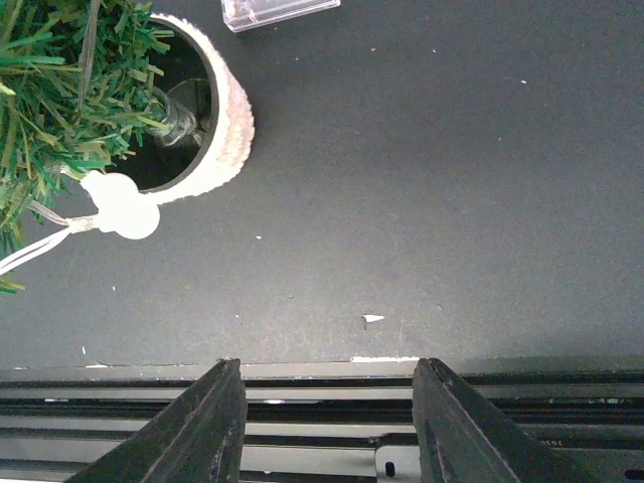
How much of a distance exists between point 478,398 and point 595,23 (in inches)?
9.89

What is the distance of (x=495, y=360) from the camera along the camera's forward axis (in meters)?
0.25

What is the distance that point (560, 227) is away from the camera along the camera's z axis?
0.23 m

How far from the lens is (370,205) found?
260 millimetres

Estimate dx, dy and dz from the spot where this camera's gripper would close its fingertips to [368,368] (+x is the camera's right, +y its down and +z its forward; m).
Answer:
(0.032, 0.054, 0.177)

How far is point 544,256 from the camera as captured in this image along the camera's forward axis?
23.8cm

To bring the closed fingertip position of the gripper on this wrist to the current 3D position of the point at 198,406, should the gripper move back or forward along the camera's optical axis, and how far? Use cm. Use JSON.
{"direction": "back", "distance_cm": 2.7}

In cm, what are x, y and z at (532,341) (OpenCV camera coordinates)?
(13.4, 6.2, 24.4)

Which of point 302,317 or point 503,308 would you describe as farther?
point 302,317

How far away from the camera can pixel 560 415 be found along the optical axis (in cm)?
24.6

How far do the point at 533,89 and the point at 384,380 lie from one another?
0.685 feet

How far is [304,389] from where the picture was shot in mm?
289

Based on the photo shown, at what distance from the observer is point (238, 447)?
8.9 centimetres

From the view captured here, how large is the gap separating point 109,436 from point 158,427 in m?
0.33

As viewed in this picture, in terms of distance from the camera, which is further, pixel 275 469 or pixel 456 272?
pixel 275 469

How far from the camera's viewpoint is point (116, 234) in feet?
1.01

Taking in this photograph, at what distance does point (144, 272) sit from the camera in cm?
30.4

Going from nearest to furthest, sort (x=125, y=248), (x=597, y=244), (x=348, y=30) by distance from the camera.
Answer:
(x=597, y=244), (x=348, y=30), (x=125, y=248)

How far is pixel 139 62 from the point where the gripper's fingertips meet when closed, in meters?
0.16

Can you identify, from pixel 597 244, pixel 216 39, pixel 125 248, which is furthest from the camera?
pixel 125 248

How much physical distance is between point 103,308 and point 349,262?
0.671 feet

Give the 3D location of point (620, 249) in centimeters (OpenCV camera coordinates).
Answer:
(17.8, 0.4, 22.9)

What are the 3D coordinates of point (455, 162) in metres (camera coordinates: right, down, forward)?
(0.086, -0.050, 0.245)

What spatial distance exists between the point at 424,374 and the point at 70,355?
1.114ft

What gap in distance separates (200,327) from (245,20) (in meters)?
0.22

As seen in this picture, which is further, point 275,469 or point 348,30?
point 275,469

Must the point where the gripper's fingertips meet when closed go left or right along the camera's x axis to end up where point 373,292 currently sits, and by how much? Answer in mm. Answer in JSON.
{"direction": "right", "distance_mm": 35}
